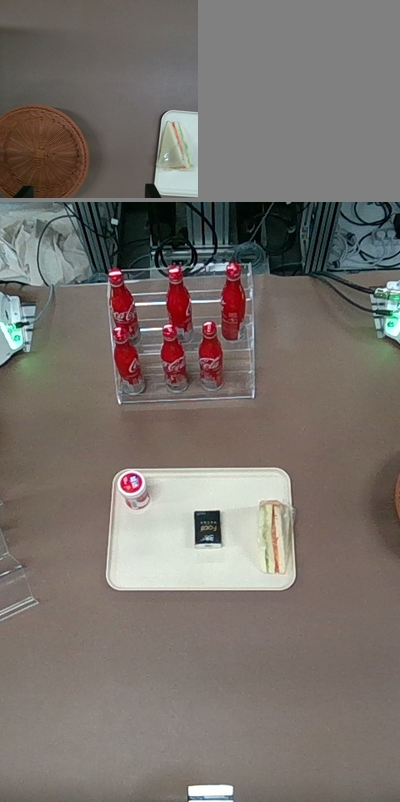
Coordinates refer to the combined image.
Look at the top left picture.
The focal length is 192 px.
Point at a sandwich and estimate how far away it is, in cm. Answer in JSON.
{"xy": [175, 147], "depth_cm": 59.0}
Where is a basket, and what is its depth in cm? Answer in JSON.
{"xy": [36, 154], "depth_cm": 57.8}
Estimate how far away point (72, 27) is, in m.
0.552
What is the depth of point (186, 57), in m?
0.567
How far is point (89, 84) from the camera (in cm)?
56.9
